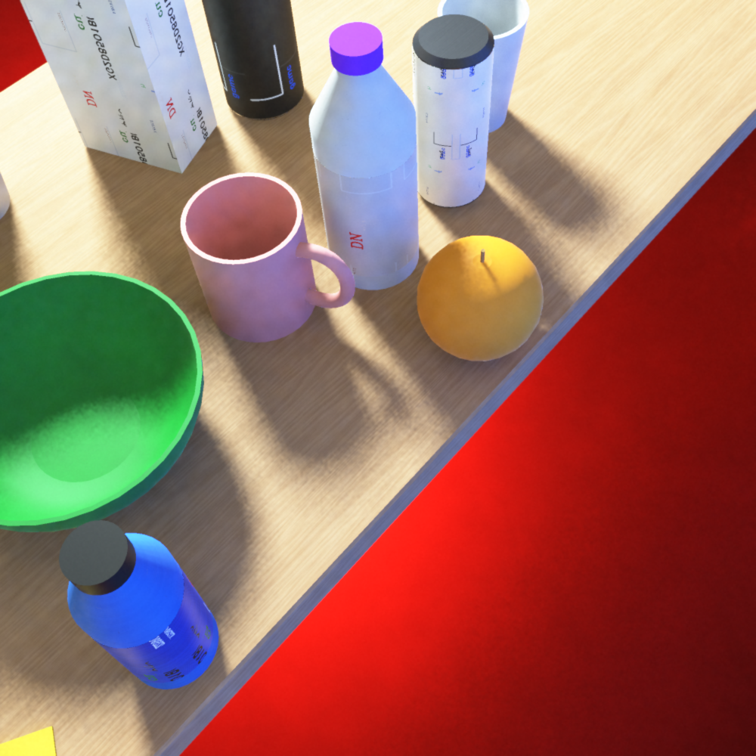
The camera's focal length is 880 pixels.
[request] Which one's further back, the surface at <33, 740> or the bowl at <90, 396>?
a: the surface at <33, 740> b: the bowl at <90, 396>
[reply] b
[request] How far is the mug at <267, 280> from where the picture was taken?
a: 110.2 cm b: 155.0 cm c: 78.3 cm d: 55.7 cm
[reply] d
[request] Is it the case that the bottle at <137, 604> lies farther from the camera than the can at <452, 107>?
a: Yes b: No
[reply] b
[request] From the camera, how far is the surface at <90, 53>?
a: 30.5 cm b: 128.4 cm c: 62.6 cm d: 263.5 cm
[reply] c
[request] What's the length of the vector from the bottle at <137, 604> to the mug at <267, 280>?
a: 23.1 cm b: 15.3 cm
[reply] a
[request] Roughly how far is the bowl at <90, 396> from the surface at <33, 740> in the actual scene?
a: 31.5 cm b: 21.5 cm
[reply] b
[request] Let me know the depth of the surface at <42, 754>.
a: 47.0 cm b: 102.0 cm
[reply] a
